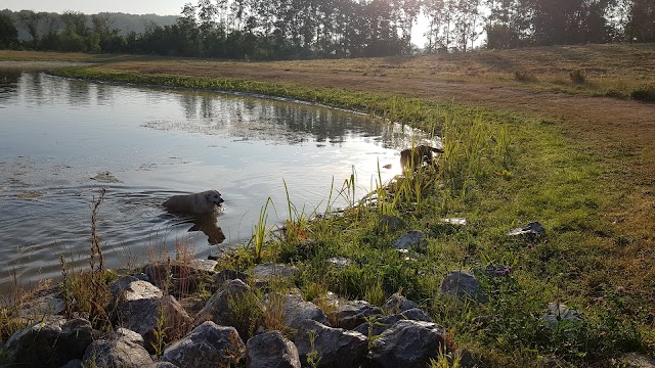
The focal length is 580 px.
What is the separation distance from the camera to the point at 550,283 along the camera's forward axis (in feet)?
20.2

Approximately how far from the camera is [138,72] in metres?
40.7

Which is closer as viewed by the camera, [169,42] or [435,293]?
[435,293]

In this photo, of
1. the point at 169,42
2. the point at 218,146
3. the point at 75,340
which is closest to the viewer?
the point at 75,340

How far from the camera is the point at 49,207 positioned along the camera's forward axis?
9.54 metres

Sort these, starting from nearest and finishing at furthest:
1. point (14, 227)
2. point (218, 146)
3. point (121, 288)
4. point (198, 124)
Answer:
1. point (121, 288)
2. point (14, 227)
3. point (218, 146)
4. point (198, 124)

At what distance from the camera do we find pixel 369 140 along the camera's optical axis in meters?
18.1

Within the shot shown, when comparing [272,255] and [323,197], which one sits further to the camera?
[323,197]

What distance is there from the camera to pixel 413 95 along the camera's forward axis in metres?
27.7

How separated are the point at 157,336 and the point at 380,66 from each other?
47.9 meters

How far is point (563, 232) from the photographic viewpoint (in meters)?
7.85

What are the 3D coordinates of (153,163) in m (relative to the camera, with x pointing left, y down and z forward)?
(4.13, -0.50, 13.67)

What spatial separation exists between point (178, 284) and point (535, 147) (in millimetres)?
10853

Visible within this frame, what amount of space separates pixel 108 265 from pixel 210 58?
65.8m

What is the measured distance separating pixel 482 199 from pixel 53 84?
103 ft

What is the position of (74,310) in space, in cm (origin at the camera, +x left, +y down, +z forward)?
(241, 120, 551)

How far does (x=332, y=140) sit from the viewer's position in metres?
17.9

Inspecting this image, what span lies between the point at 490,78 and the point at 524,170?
2544 centimetres

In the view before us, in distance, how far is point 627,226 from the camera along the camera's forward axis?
789 centimetres

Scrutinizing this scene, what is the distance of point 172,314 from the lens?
5016mm

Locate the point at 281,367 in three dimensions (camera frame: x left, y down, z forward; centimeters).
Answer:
(33, 133, 419)

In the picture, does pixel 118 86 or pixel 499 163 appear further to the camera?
pixel 118 86

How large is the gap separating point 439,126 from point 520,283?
13903 mm
